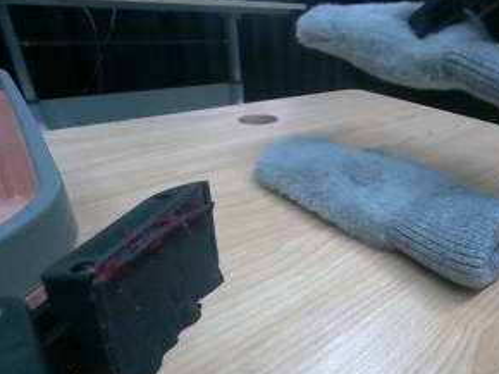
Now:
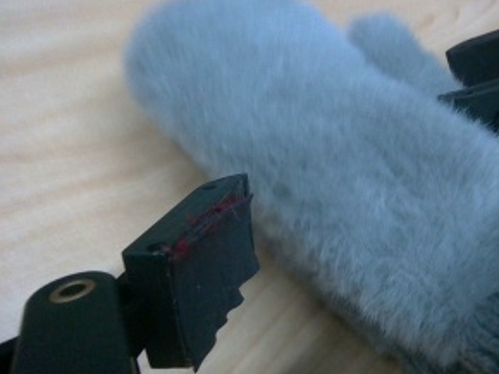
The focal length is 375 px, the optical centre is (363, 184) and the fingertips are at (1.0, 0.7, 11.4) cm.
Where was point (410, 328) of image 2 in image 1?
[383, 167]
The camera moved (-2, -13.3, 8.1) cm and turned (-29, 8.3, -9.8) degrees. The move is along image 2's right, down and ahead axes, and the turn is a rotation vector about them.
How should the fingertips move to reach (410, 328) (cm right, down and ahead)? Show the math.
Same point in image 1: (383, 167)
Lens distortion: small
With the camera's turn undone = (383, 167) rotated by (29, -8.3, 9.8) degrees = (348, -47)
Shift in y = -47 - 328 = -375 px
Pixels from centre = -47 - 184 = -231 px
Depth = (focal length · move down - pixels from centre · move ahead) / shift = (375 · (-13.3) - (-231) · 8.1) / (-375) = (-4987.5 - (-1871.1)) / (-375) = -3116.4 / (-375) = 8.3 cm
Right of the camera = (x - centre x) · depth / focal length = (410 - 363) · 8.3 / 375 = 1.0 cm
Down from the camera = (y - centre y) · depth / focal length = (328 - 184) · 8.3 / 375 = 3.2 cm
Offset = (right, down, depth) - fingertips = (1.0, 3.2, 8.3) - (1.0, 0.7, 11.4) = (0.0, 2.5, -3.1) cm
If I closed now, would that point be between the fingertips? maybe
